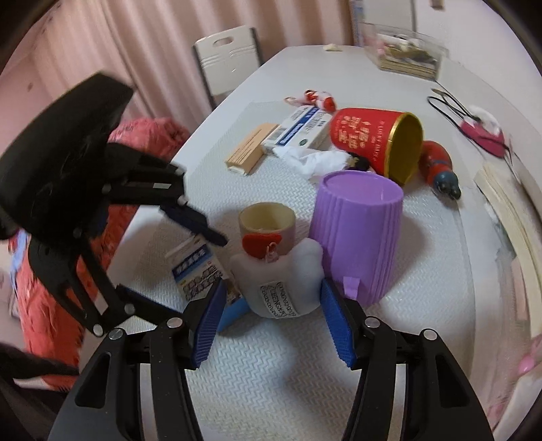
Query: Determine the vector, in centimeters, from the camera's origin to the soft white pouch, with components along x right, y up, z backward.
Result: (0.5, -2.7, -11.0)
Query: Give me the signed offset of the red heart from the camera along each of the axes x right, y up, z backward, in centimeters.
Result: (-0.5, -0.7, -12.3)
